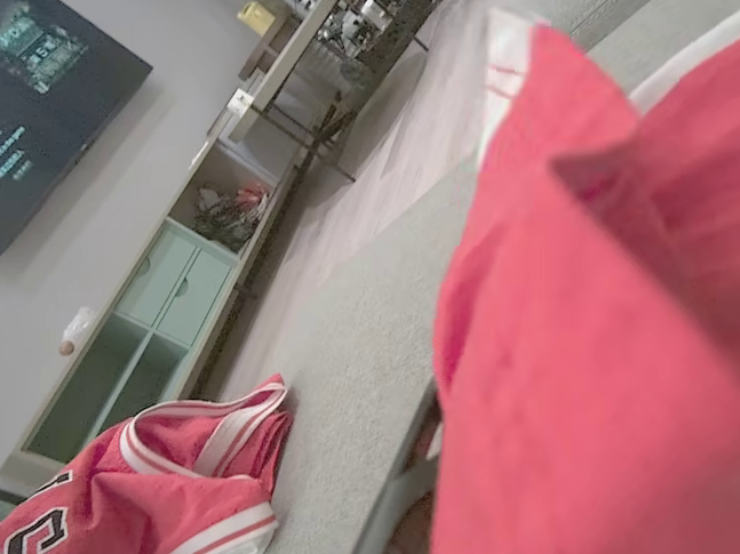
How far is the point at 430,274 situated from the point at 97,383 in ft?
6.763

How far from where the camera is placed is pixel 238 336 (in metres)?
2.560

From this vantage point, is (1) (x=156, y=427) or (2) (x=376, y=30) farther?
(2) (x=376, y=30)

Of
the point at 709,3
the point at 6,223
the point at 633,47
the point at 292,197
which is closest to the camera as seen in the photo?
the point at 709,3

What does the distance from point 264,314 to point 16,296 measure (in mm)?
893

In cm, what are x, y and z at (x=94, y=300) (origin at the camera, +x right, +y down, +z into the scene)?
(-109.8, 10.6, 246.9)

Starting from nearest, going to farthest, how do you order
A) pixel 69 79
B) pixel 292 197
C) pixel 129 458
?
pixel 129 458 < pixel 69 79 < pixel 292 197

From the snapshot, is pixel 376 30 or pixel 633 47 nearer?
pixel 633 47

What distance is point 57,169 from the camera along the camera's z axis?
100.79 inches

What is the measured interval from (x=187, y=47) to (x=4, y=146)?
1.187 metres

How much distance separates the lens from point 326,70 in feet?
11.933

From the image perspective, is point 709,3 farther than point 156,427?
No

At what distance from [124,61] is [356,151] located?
122.4 centimetres

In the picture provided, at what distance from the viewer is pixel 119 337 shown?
2200 millimetres

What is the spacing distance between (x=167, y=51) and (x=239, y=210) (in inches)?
40.98

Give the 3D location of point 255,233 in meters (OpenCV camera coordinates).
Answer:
(-0.496, -0.185, 2.655)

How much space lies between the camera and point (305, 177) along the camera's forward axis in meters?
3.266

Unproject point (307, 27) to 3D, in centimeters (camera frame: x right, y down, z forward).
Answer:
(-21.0, -87.5, 214.8)

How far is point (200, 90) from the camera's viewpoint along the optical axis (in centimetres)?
323.5

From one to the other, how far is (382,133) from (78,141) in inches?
51.28

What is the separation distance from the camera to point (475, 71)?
187.0cm

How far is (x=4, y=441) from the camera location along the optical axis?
209.1cm

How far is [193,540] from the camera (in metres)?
0.338
